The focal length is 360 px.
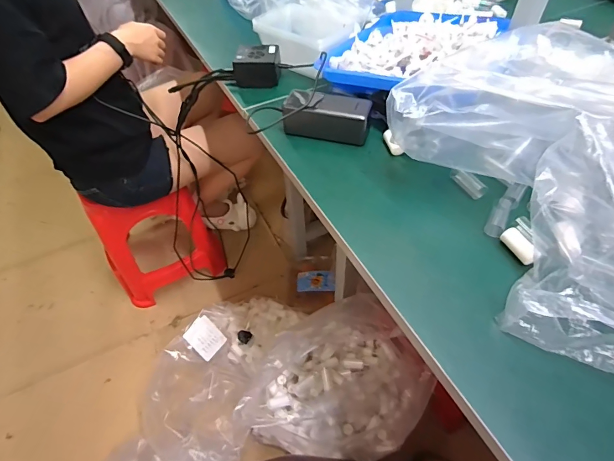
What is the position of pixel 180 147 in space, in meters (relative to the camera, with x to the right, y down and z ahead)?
(-0.290, -0.192, 0.835)

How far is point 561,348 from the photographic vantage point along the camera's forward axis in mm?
332

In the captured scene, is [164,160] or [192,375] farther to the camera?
[192,375]

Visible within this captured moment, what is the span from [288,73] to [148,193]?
0.462m

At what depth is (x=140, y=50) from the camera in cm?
75.9

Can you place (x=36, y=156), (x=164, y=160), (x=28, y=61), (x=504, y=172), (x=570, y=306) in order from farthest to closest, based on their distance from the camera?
(x=36, y=156) > (x=164, y=160) > (x=28, y=61) > (x=504, y=172) > (x=570, y=306)

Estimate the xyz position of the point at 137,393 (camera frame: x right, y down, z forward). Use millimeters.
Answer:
(-497, 477, 1061)

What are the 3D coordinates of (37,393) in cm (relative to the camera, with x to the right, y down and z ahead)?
(-79.8, 48.2, 107.2)

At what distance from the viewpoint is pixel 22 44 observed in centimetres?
59.3

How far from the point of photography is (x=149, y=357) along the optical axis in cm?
111.2

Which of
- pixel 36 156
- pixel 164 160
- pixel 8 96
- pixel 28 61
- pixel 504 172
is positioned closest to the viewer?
pixel 504 172

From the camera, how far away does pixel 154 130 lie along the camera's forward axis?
0.927 m

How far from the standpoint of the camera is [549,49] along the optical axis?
0.419 metres

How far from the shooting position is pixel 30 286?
1279 mm

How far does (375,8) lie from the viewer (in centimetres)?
79.8

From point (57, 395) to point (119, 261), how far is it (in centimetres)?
43.4

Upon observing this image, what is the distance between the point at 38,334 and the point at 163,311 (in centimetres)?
40.7

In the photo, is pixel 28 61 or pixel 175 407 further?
pixel 175 407

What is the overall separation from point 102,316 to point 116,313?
46 mm

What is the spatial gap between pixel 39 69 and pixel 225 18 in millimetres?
683

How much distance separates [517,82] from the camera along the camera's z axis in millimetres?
395

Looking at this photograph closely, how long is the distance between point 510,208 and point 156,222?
4.331 ft
